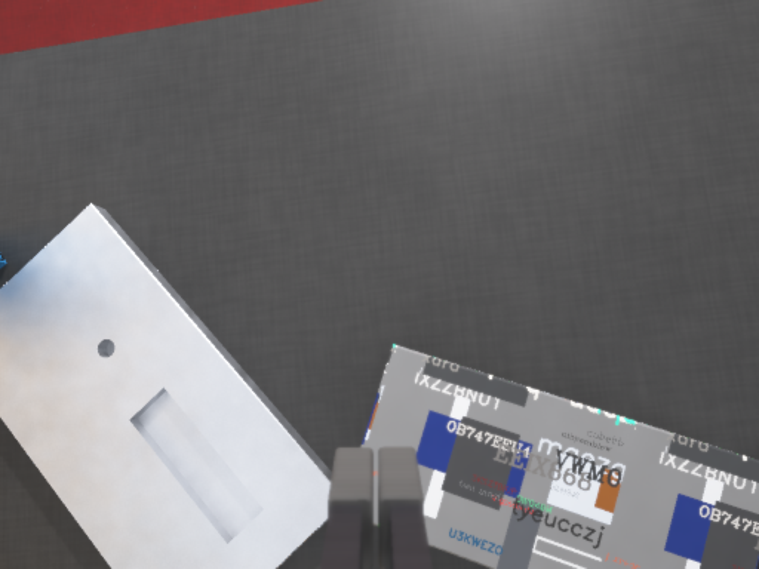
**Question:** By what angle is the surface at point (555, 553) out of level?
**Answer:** about 0°

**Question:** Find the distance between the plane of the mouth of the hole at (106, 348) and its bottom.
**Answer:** about 0.7 cm

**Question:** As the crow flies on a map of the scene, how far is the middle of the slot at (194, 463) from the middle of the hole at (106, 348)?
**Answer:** about 7.0 cm

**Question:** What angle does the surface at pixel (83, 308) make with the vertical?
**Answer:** about 90°

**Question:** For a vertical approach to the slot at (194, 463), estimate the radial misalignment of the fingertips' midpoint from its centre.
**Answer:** about 10.0 cm

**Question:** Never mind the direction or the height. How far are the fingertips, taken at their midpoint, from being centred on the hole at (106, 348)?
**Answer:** about 14.7 cm

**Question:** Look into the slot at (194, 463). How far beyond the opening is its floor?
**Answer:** about 0.6 cm

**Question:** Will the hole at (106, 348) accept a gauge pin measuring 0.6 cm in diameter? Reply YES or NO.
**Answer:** YES

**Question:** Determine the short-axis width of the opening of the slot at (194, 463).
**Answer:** about 2.2 cm

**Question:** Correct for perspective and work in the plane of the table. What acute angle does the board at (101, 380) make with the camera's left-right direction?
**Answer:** about 47°

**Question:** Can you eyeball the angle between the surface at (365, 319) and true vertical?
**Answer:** about 90°

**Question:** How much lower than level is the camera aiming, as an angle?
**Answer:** about 80°

